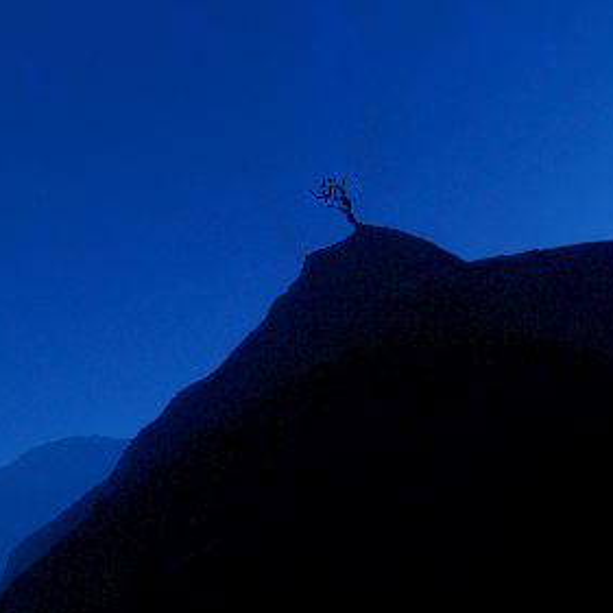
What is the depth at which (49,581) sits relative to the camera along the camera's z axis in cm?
1792

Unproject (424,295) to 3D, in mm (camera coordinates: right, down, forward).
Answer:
(4260, -372, 24857)

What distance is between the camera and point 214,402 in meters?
37.7

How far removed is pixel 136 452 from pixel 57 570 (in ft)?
111

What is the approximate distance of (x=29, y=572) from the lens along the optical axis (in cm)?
2226

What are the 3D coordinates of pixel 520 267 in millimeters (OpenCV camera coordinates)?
(8833, -1604, 28266)

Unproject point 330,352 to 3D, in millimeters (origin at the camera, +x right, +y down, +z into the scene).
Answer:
(833, 1546, 23180)

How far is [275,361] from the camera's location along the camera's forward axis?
34582 mm

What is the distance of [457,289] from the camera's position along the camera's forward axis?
83.0 feet

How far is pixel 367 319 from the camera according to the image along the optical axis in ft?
81.2

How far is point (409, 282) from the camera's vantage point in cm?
3339

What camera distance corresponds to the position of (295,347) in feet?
113

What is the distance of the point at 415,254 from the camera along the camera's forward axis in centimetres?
3690
